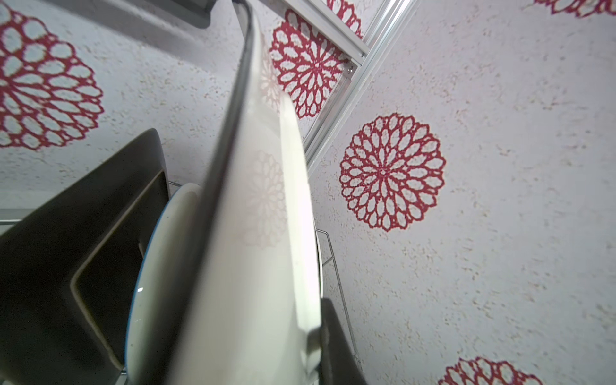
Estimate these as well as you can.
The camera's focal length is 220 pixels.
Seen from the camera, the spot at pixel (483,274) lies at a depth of 30.4cm.
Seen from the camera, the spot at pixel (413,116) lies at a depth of 38.2cm.
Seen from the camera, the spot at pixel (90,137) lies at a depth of 31.8cm.
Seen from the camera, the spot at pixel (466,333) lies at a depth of 31.4cm.
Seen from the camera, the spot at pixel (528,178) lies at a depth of 27.5cm.
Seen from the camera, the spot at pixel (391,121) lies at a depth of 41.0cm.
